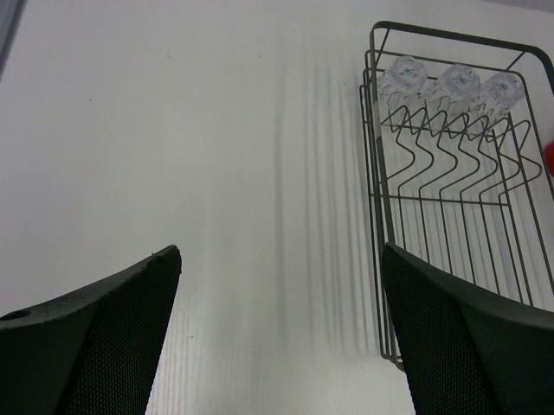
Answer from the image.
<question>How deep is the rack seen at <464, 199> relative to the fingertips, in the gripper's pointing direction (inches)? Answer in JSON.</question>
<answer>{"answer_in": 9.2}</answer>
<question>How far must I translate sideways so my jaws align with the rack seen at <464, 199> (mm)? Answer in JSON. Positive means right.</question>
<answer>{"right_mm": 261}</answer>
